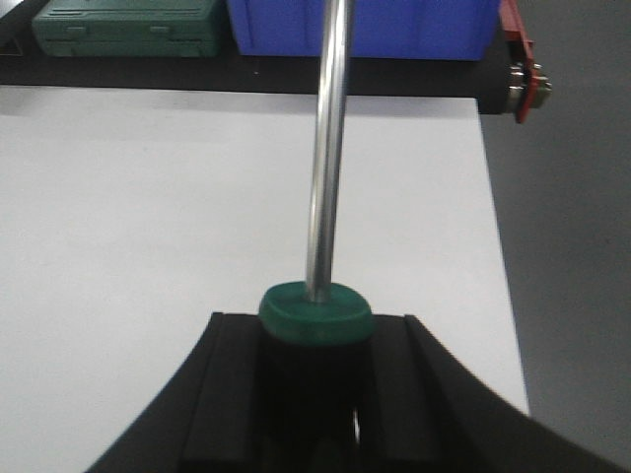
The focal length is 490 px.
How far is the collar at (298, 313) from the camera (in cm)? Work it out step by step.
Physical size ~ 2.3 cm
Edges: (258, 313), (372, 313)
Apparent size = 372 - 258 = 114 px
Distance from the camera = focal length * physical size / apparent size = 490 * 2.3 / 114 = 9.9 cm
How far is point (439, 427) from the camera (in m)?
0.07
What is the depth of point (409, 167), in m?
0.75
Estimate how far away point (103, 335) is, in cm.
56.9
